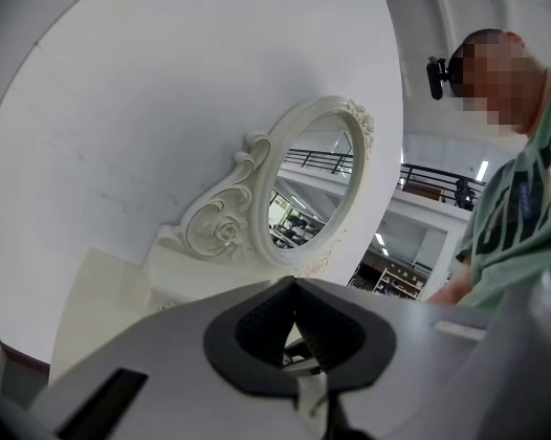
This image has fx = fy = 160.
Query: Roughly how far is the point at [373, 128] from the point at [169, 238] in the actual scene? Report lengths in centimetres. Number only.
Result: 80.9
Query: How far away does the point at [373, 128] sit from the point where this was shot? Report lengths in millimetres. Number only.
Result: 536
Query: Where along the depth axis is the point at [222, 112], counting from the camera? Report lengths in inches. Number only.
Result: 11.7
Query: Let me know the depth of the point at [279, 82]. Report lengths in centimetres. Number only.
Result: 32.5
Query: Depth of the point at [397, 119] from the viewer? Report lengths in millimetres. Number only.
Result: 849
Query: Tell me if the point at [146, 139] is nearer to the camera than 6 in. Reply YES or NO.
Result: NO
